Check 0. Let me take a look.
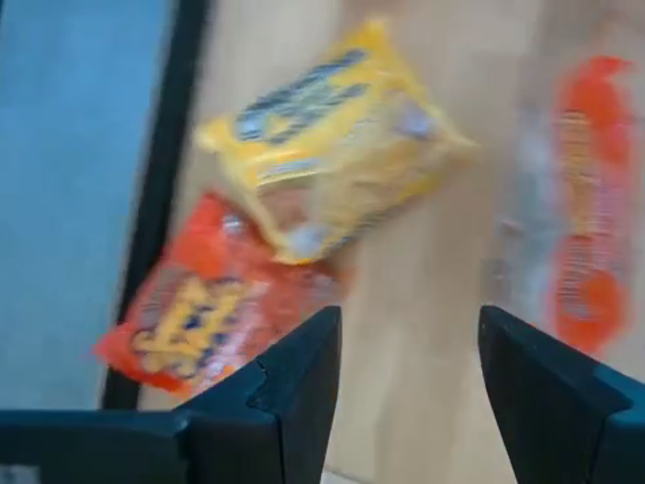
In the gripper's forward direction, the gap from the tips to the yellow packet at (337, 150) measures 188 mm.
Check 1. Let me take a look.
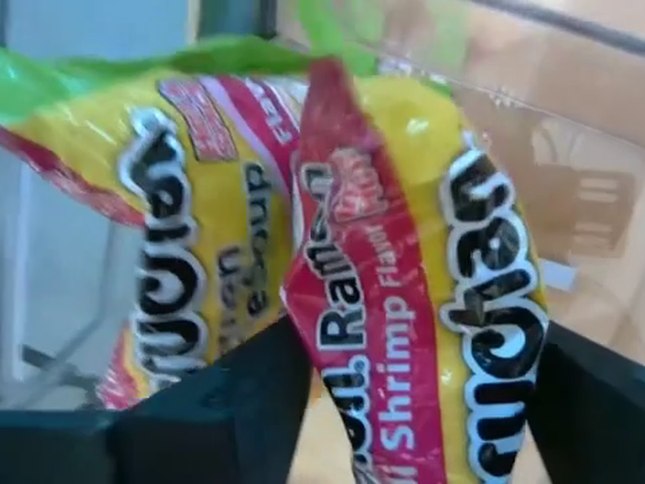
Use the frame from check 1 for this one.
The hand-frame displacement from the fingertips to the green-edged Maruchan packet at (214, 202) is 42 mm left, 33 mm up and 10 mm back.
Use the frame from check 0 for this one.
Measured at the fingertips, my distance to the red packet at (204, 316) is 219 mm.
